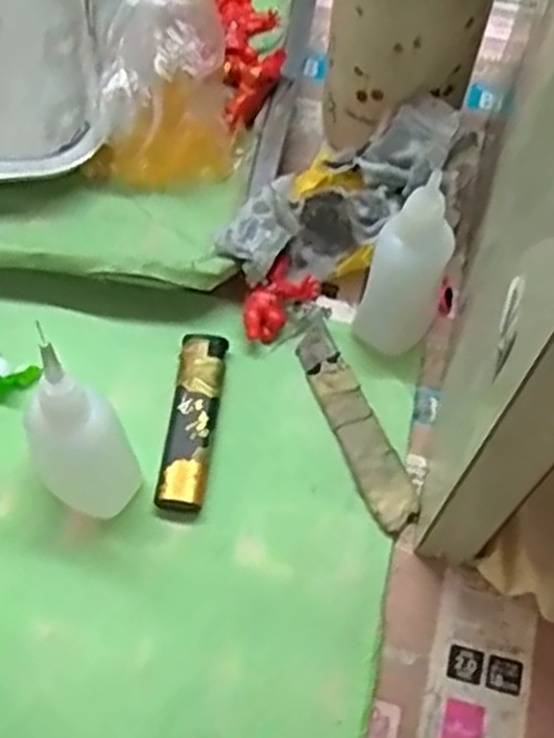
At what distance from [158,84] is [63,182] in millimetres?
68

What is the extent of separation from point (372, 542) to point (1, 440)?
6.25 inches

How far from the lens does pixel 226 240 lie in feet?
1.19

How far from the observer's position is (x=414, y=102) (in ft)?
1.26

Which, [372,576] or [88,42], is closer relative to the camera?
[372,576]

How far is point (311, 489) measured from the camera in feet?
1.10

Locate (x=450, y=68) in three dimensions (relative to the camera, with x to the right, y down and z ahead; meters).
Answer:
(0.075, -0.131, 0.378)

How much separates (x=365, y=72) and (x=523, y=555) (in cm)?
22.1

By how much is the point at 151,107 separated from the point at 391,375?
0.546ft

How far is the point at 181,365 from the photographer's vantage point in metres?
0.35

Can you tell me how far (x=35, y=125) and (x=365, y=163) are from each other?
180 mm

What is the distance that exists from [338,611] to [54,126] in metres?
0.28

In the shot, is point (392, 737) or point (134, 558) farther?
point (134, 558)

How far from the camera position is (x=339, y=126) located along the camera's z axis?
415mm

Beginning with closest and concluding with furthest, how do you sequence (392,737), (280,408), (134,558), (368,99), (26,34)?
(392,737) < (134,558) < (280,408) < (368,99) < (26,34)

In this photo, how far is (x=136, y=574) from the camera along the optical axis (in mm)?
317

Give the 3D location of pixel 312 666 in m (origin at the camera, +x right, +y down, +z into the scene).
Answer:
(0.013, 0.110, 0.301)

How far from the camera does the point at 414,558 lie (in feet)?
1.06

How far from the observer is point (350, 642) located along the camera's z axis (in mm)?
306

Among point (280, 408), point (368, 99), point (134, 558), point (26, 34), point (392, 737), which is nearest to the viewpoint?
point (392, 737)

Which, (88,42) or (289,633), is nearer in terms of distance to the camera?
(289,633)

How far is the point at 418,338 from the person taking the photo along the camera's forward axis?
37.3cm

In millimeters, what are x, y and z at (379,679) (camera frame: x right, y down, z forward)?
(38, 114, 300)
